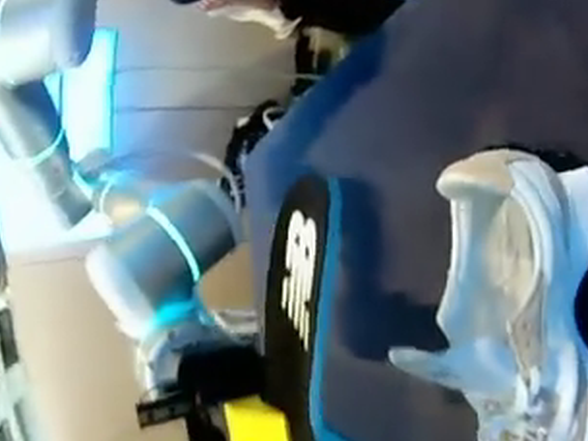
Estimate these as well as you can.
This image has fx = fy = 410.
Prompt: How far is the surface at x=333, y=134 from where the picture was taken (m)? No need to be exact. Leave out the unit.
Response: 0.7

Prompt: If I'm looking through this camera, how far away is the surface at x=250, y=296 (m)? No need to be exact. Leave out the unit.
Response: 2.5

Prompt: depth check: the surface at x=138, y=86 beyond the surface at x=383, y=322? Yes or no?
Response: Yes.

